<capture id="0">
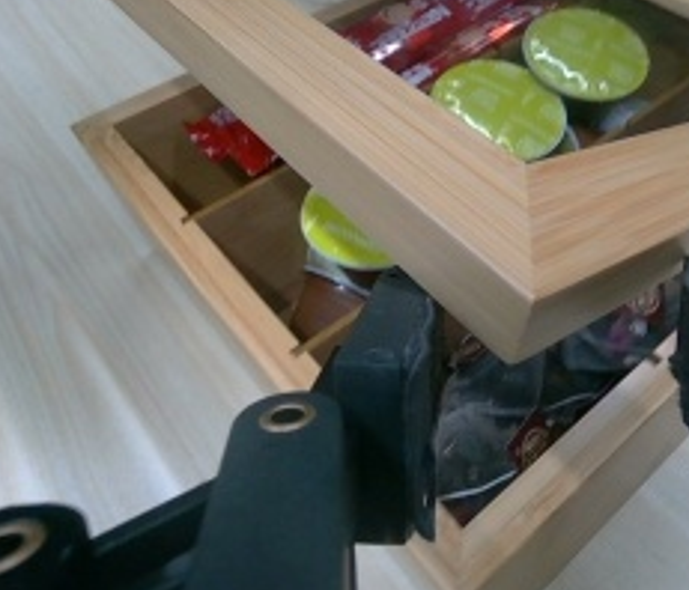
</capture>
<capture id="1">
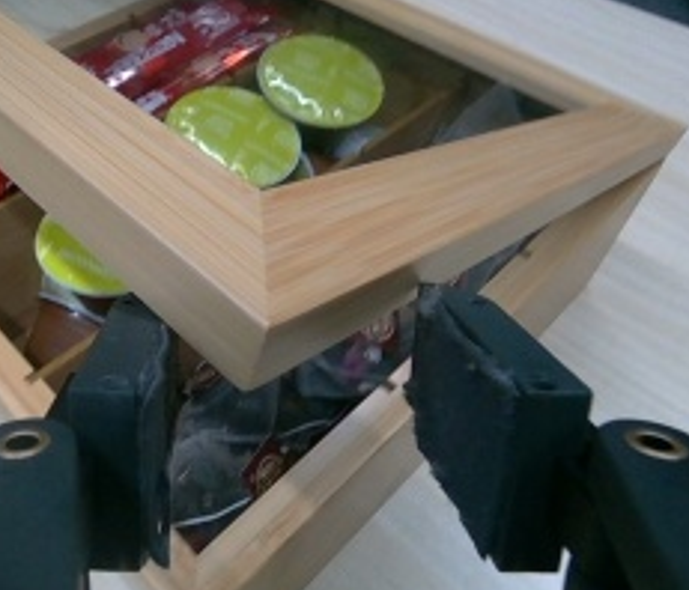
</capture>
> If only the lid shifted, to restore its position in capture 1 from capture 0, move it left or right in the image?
left
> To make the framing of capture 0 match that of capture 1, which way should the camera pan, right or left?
right
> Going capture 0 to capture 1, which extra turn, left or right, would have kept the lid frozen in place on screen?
left
